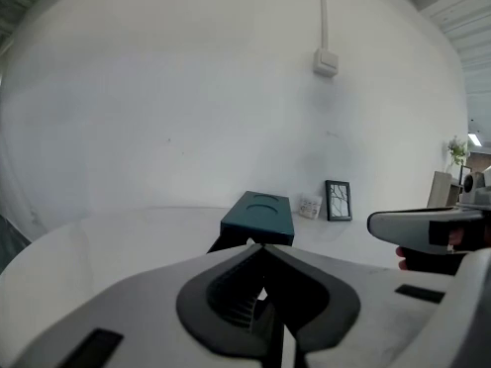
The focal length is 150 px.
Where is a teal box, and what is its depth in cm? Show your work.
Location: (257, 215)
Endpoints: (227, 212), (292, 223)
Apparent size = √((292 − 227)² + (223 − 212)²) = 66 px
Real size ≈ 14.5 cm
Depth = focal length × real size / apparent size = 150 × 14.5 / 66 = 33.0 cm
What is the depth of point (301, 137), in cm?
50.2
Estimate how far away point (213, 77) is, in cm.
42.4
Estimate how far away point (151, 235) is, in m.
0.353
